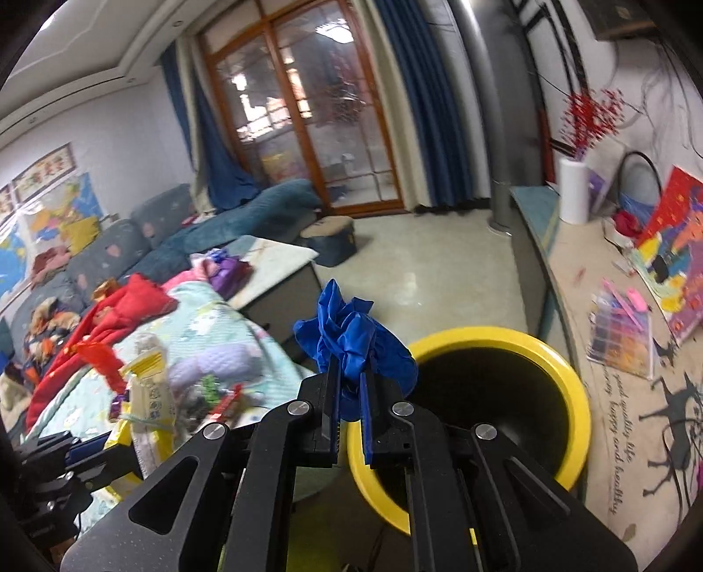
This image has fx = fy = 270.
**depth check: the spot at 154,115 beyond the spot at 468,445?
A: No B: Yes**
B

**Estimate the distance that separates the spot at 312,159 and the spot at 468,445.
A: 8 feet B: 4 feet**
A

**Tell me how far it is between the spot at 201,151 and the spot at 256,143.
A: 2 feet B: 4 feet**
A

